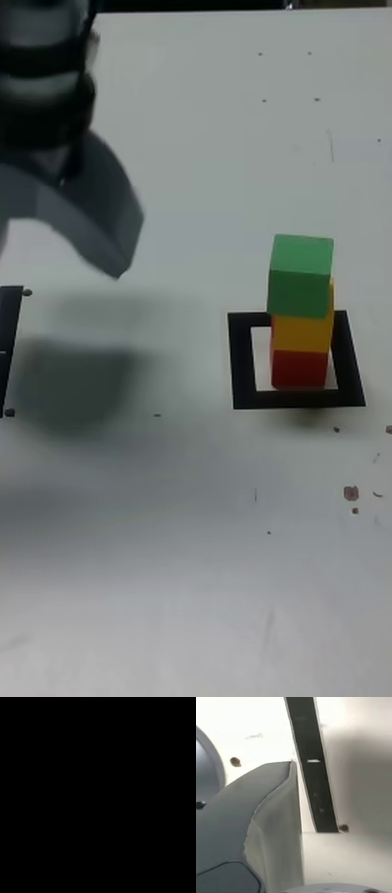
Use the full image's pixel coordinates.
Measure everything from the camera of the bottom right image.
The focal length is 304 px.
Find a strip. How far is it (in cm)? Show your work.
Pixel: (305, 734)
Opposite edges: (294, 740), (320, 735)
Apparent size = sqrt((320 - 294)**2 + (740 - 735)**2) = 26 px
Actual size ~ 2.0 cm
Depth = focal length * actual size / apparent size = 304 * 2.0 / 26 = 23.4 cm
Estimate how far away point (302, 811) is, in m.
0.254
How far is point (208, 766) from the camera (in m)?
0.237
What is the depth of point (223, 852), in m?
0.077
